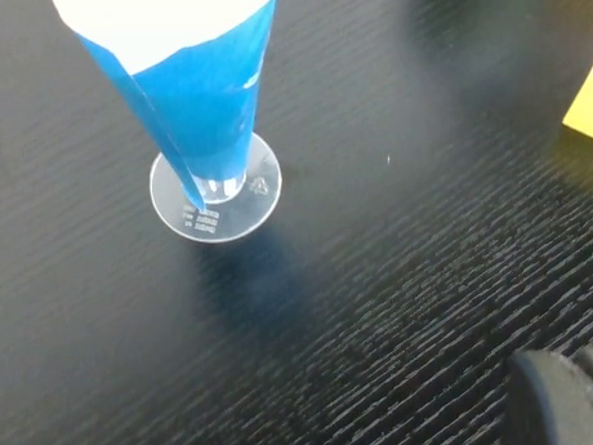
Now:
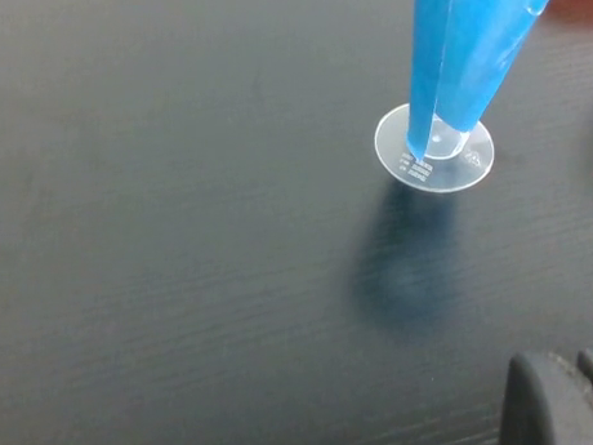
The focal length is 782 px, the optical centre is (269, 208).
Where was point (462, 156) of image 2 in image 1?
[246, 190]
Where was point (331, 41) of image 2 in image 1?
[76, 80]
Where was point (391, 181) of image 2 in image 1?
[180, 243]
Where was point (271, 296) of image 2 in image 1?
[82, 435]
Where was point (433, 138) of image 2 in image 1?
[208, 188]
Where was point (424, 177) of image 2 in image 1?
[213, 227]
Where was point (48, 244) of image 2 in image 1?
out of view
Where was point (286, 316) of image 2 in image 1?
out of view
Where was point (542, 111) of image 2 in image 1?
[319, 100]
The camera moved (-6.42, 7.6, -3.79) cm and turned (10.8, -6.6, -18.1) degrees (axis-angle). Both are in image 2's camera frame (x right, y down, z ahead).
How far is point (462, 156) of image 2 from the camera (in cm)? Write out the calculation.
Same point in image 1: (246, 190)
Lens distortion: small
With the camera's turn undone = (246, 190) rotated by (-10.8, 6.6, 18.1) degrees = (319, 344)
Parallax in y = 344 - 156 = 188 px
Pixels from centre = 344 - 208 = 136 px
Depth = (focal length * move down - pixels from centre * move ahead) / parallax = (782 * 7.6 - 136 * (-3.79)) / 188 = (5943.2 - (-515.44)) / 188 = 6458.64 / 188 = 34.4 cm
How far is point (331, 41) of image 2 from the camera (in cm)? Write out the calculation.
Same point in image 1: (76, 80)
Lens distortion: small
With the camera's turn undone = (76, 80) rotated by (-10.8, 6.6, 18.1) degrees = (195, 190)
Parallax in y = 190 - 41 = 149 px
Pixels from centre = 190 - 208 = -18 px
Depth = (focal length * move down - pixels from centre * move ahead) / parallax = (782 * 7.6 - (-18) * (-3.79)) / 149 = (5943.2 - 68.22) / 149 = 5874.98 / 149 = 39.4 cm
